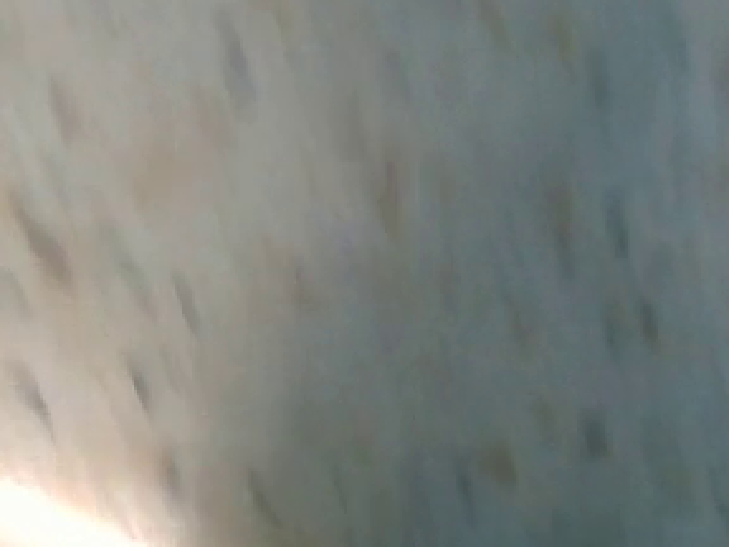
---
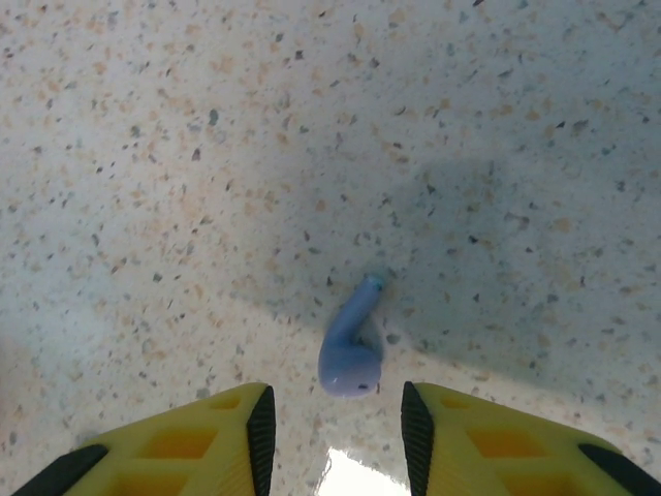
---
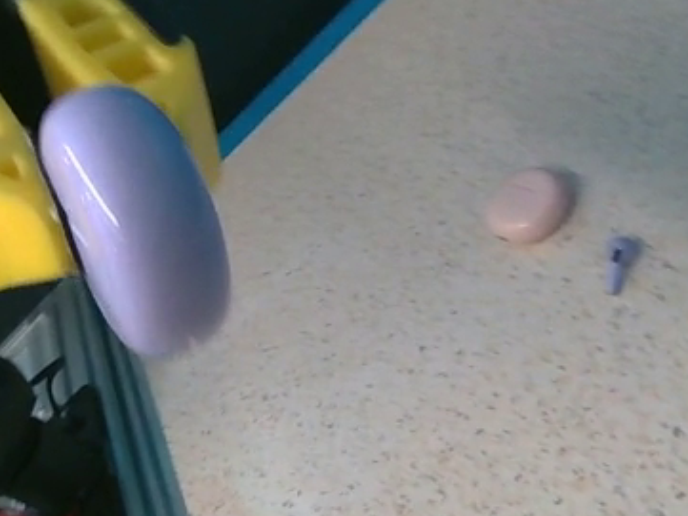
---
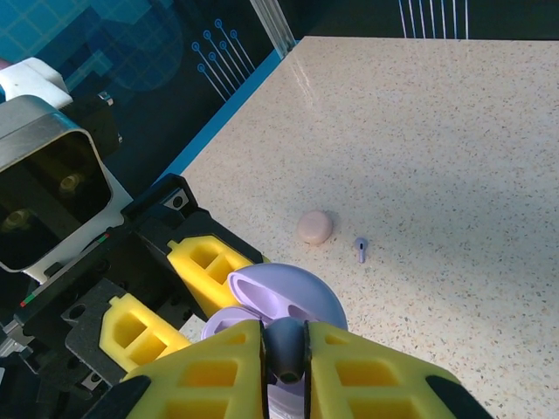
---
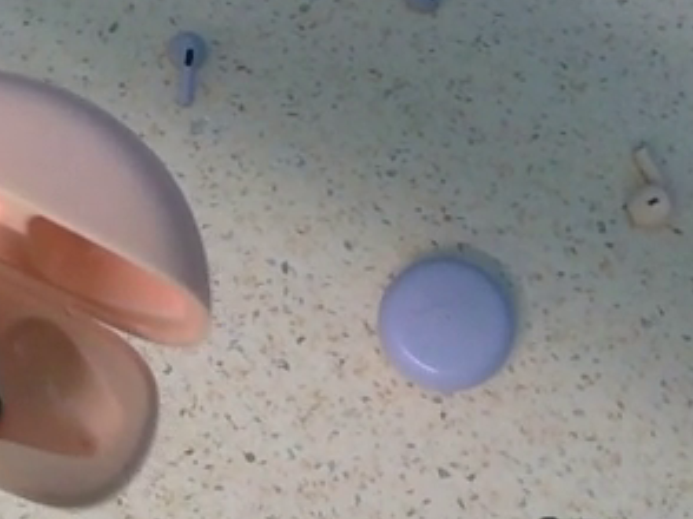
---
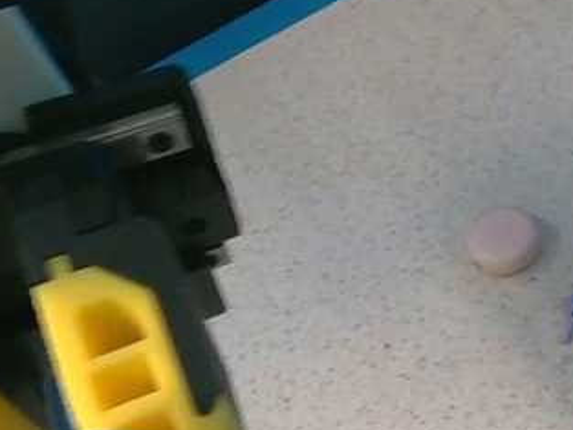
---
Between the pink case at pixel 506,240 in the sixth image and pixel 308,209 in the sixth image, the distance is 17 cm.
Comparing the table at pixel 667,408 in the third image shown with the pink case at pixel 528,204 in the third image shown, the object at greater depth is the pink case.
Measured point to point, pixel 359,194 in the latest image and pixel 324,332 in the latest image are 12 cm apart.
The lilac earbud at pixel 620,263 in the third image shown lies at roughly 40 cm from the camera.
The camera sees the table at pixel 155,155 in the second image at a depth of 12 cm.
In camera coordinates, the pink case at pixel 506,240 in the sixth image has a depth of 46 cm.
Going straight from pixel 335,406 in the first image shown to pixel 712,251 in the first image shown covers 3 cm.
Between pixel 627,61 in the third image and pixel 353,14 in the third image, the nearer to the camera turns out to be pixel 627,61 in the third image.
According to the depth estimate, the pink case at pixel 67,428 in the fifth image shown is 10 cm from the camera.
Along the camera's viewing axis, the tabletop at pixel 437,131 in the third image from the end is 48 cm out.
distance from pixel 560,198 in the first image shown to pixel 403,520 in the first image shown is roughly 3 cm
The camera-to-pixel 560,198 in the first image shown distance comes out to 8 cm.
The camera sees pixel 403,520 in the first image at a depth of 9 cm.
